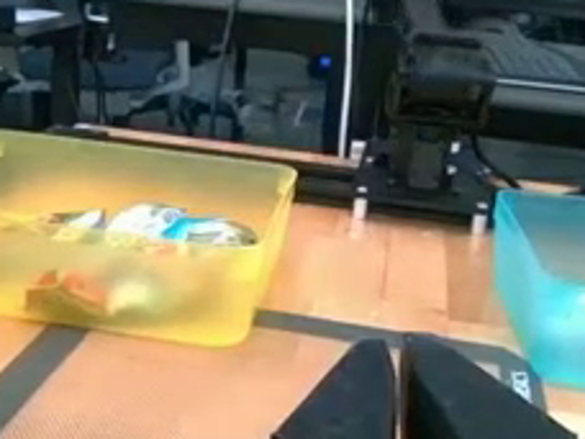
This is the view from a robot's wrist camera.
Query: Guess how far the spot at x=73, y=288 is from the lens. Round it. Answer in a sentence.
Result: The spot at x=73, y=288 sits 49 centimeters from the camera.
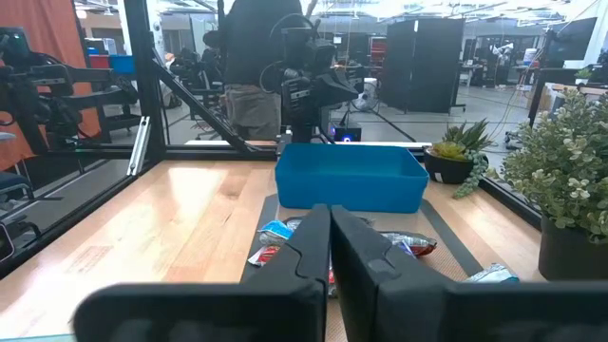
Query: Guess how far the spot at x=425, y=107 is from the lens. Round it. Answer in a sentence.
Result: The spot at x=425, y=107 sits 505 centimeters from the camera.
